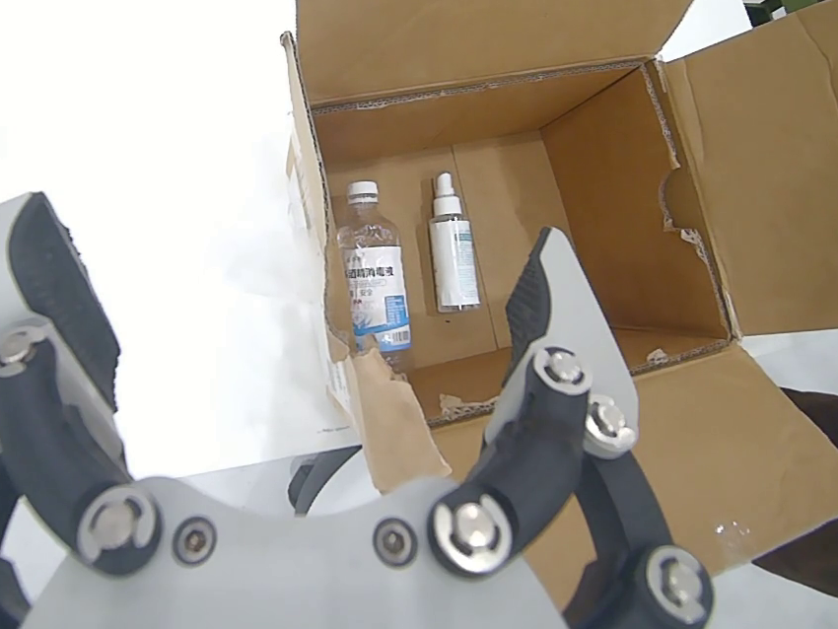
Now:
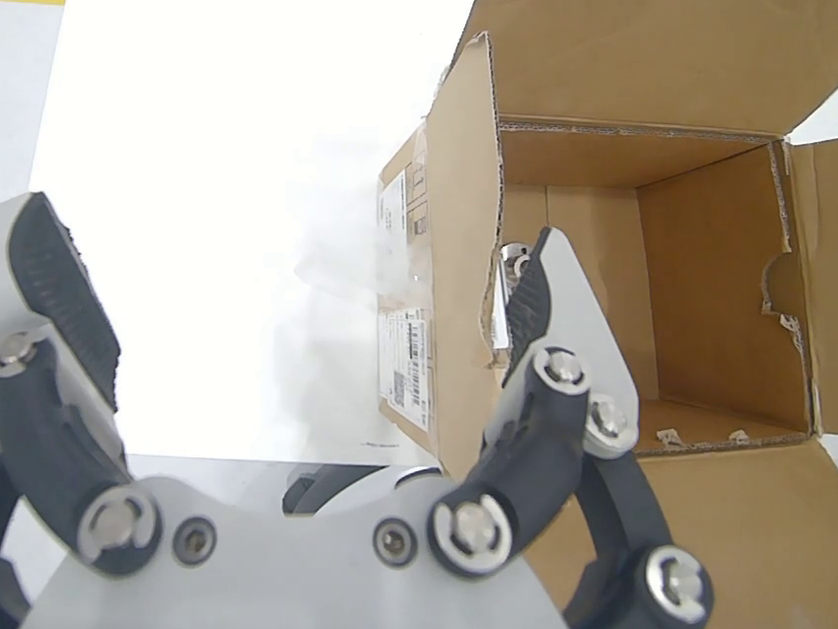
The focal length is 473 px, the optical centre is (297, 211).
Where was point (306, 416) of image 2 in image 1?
[265, 415]
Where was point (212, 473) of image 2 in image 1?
[216, 481]
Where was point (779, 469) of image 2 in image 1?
[699, 381]
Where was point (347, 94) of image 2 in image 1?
[241, 95]
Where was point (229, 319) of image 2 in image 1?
[165, 341]
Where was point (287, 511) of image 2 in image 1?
[293, 501]
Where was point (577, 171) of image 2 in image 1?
[471, 126]
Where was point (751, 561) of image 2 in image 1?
[676, 480]
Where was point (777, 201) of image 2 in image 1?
[658, 120]
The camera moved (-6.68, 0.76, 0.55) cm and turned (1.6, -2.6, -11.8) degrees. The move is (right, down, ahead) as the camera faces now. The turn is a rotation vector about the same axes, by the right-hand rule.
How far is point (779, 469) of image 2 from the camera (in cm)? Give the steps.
Match in image 1: (699, 381)
Lens distortion: too large to triangulate
Estimated depth ≈ 29.6 cm
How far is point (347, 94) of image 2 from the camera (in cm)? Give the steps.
Match in image 1: (241, 95)
Lens distortion: small
Without the rotation = (241, 95) rotated by (-1.6, 2.6, 11.8) degrees = (286, 102)
Shift in x = 286 − 347 = -61 px
Pixels from centre = 286 − 297 = -11 px
Depth = (focal length × move right − pixels from centre × move ahead) / shift = (473 × (-6.68) − (-11) × 0.55) / (-61) = (-3159.64 − (-6.05)) / (-61) = -3153.59 / (-61) = 51.7 cm
